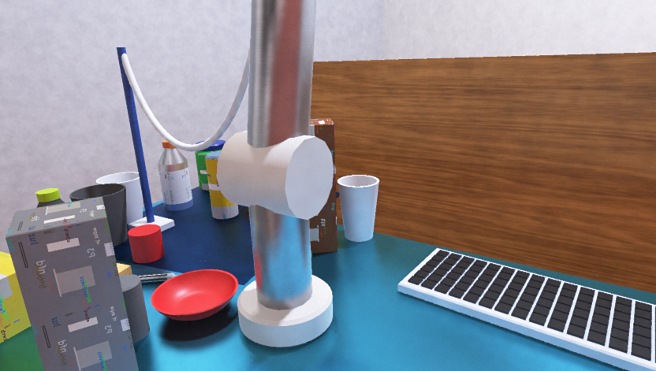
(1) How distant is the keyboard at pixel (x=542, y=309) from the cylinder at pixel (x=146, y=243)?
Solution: 575 millimeters.
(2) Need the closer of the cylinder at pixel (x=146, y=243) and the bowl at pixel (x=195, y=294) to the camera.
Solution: The bowl.
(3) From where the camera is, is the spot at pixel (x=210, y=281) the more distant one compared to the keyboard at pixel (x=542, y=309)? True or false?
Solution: True.
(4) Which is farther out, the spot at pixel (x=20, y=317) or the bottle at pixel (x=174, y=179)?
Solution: The bottle at pixel (x=174, y=179).
